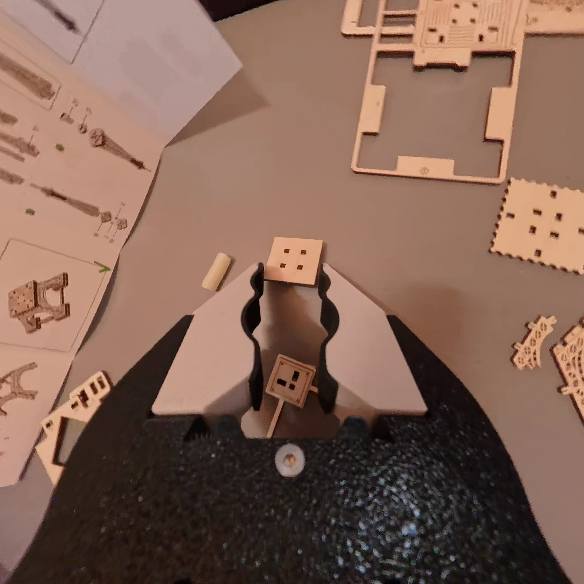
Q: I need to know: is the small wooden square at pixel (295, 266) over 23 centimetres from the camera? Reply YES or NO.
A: NO
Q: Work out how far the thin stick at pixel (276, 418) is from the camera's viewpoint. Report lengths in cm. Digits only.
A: 15.0
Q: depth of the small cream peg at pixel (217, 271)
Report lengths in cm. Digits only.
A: 16.3
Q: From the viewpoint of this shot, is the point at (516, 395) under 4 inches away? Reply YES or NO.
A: NO
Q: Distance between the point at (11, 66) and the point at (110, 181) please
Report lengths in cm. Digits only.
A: 6.2
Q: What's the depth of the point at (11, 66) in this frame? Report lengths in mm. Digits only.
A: 128
